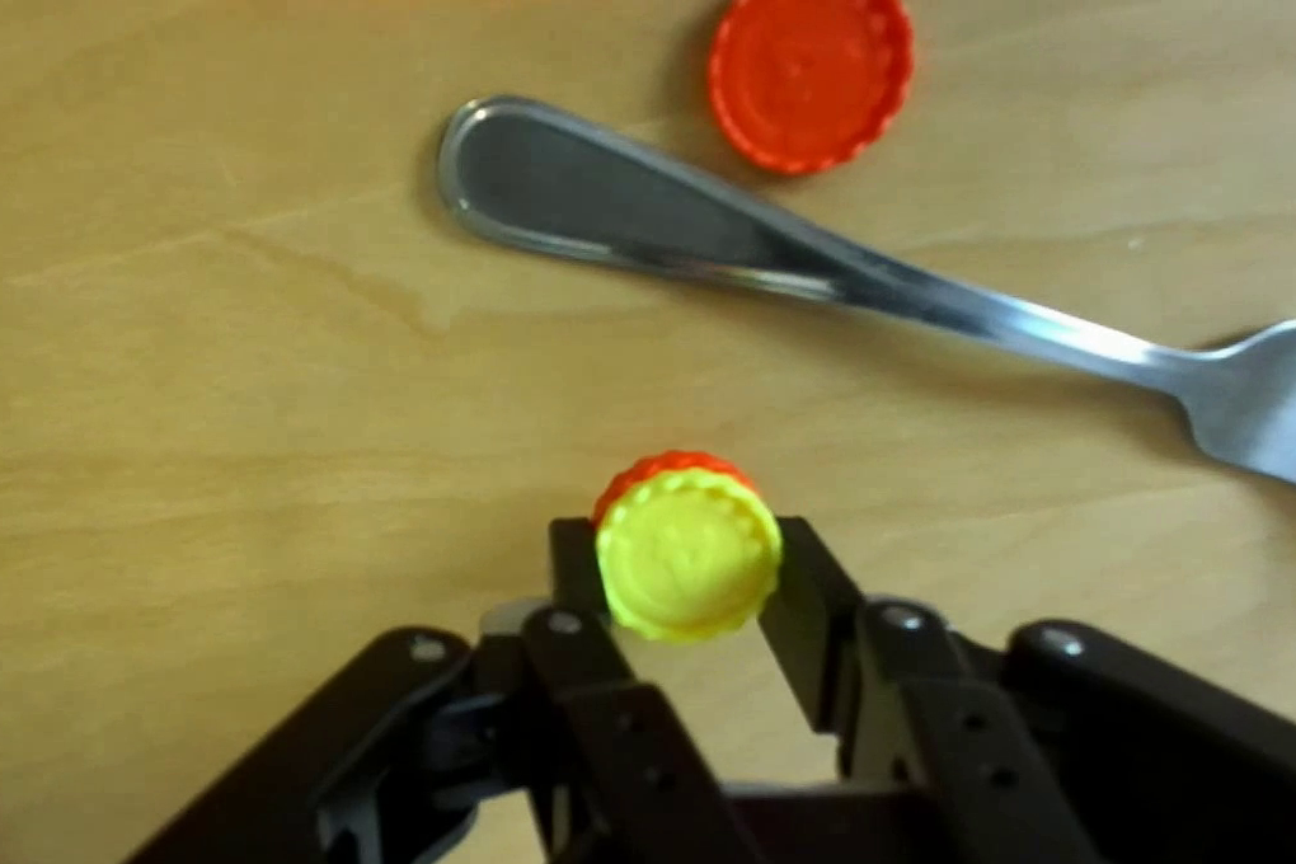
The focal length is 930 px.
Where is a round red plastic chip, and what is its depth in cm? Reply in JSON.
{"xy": [812, 55], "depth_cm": 14.8}
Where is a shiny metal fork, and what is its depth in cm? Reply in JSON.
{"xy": [558, 188], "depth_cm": 16.0}
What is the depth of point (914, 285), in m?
0.16
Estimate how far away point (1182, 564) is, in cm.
18.1
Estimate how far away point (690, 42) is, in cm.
15.2
